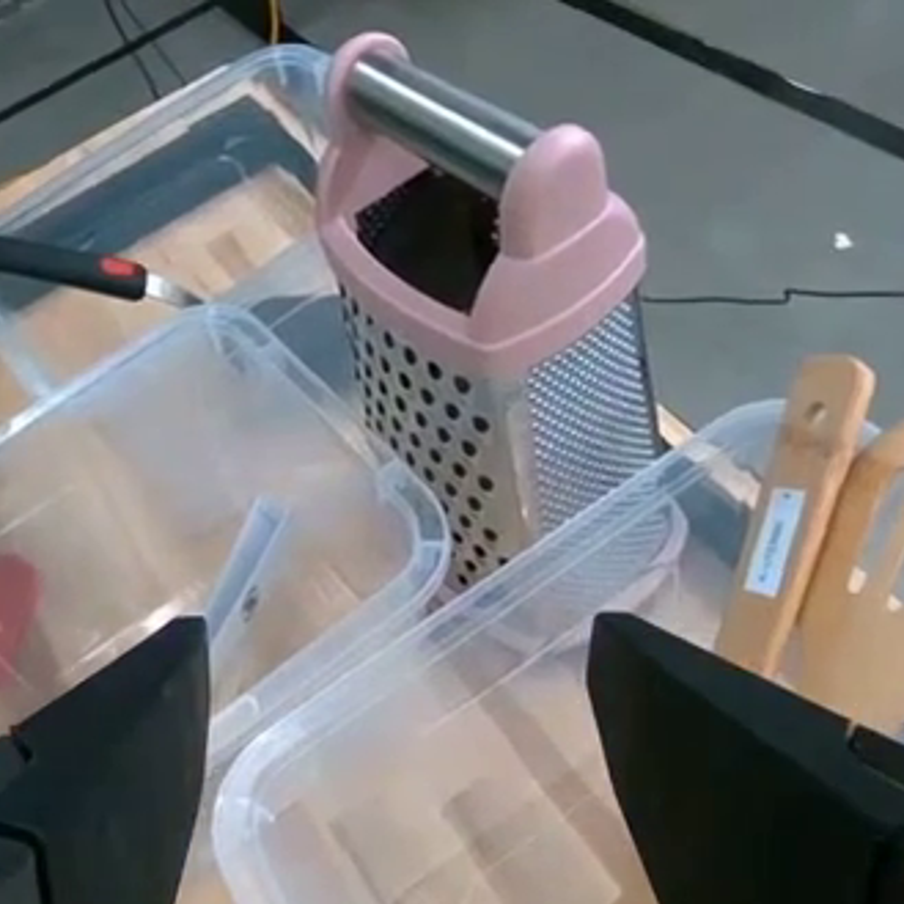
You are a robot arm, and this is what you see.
Should the TCP slide left or right to align with the spatula near (897, 636)? Return JSON.
Answer:
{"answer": "right"}
What distance along the pointing axis separates the jaws from the spatula near (897, 636)? (in centimetres) Return JSON.
Answer:
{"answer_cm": 13.4}
